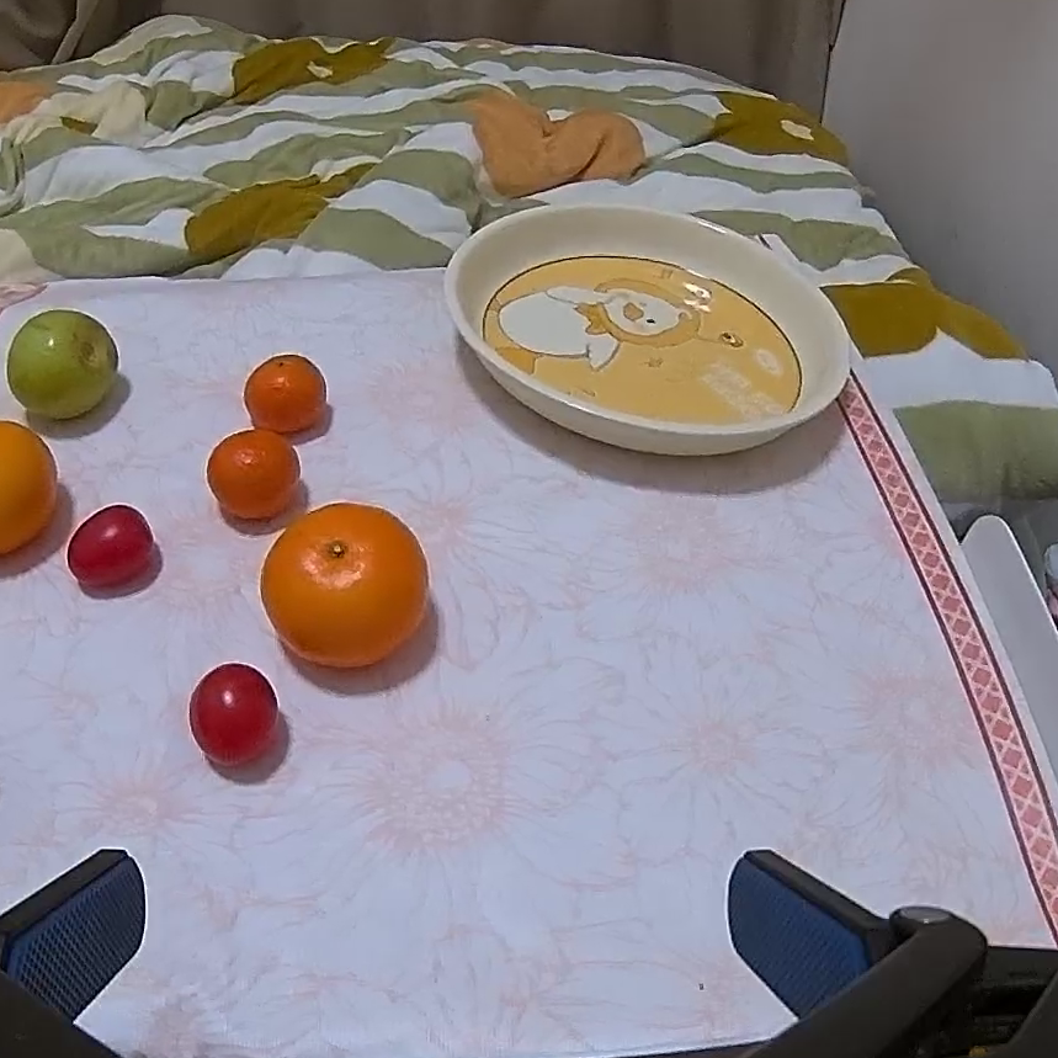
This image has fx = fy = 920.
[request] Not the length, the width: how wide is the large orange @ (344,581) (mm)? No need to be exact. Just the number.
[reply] 56
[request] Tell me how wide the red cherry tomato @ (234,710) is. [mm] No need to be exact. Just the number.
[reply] 29
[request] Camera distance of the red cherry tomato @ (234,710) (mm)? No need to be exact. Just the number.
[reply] 289
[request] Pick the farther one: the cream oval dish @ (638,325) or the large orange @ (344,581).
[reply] cream oval dish
